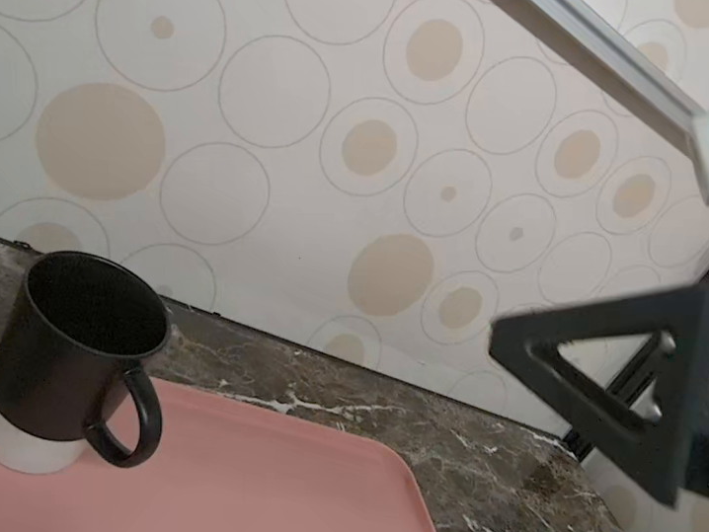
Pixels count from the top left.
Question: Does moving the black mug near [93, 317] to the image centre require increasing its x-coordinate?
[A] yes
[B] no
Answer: A

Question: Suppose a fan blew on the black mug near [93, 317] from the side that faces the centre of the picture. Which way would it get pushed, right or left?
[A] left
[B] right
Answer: A

